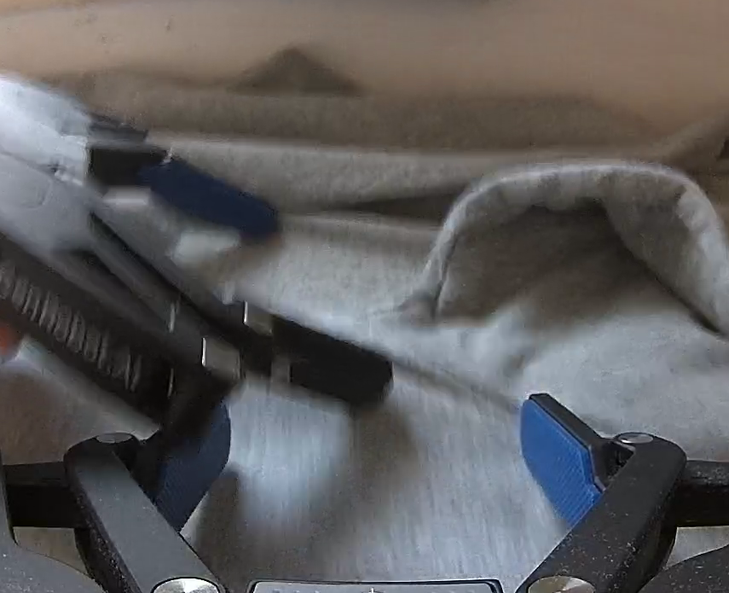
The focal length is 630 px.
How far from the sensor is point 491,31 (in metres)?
0.310

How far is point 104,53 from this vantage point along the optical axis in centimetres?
35.5

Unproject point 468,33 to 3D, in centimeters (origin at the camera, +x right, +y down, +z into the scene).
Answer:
(5.3, -13.5, 31.3)

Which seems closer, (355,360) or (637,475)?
(637,475)

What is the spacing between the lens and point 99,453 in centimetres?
8.8

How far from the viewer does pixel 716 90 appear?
303 mm

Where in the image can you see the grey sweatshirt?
(618, 335)

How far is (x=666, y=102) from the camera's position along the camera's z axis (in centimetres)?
31.4

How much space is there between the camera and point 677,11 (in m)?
0.285

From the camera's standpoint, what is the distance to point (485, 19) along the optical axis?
0.307 metres

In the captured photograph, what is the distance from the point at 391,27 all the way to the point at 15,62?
0.257m

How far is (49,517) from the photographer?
8.3cm

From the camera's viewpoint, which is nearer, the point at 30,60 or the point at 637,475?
the point at 637,475

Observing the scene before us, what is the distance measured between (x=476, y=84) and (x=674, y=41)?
0.111 m

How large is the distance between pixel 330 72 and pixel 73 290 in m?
0.248

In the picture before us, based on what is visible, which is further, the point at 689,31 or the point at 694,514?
the point at 689,31

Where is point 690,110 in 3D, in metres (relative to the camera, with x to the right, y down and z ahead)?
(0.178, -0.100, 0.313)

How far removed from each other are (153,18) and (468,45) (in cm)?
18.2
